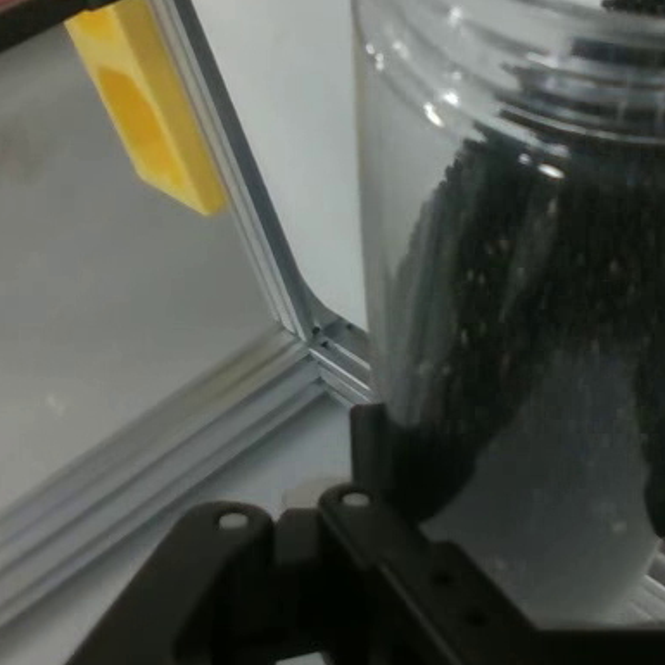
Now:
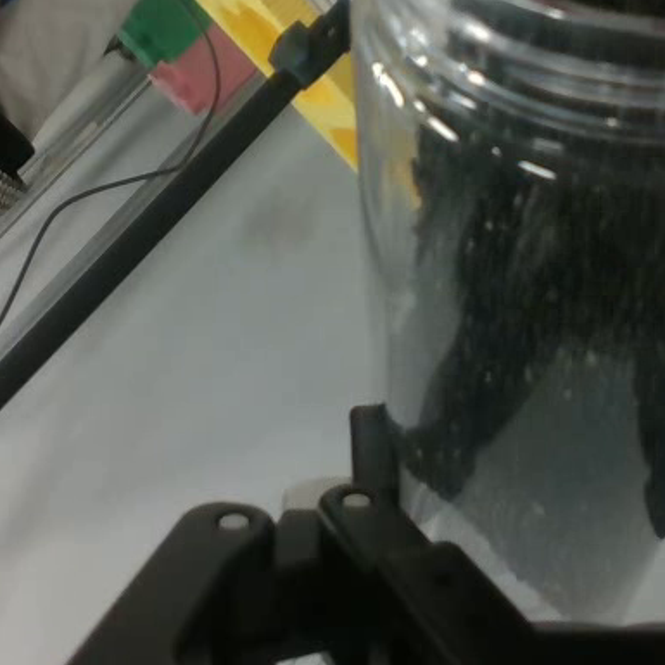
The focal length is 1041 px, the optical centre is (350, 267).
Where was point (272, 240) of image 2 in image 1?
out of view
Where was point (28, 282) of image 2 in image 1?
out of view
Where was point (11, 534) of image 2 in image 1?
out of view
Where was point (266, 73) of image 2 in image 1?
out of view
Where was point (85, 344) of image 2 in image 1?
out of view
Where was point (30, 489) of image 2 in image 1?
out of view
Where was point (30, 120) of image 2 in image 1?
out of view
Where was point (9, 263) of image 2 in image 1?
out of view
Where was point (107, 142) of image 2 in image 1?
out of view
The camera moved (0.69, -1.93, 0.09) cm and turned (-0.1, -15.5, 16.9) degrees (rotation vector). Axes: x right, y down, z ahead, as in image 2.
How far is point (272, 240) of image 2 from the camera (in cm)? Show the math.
In image 1: out of view, so can't triangulate
Depth ≈ 169.3 cm
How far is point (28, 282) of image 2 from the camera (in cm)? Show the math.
In image 1: out of view, so can't triangulate
Depth ≈ 243.2 cm
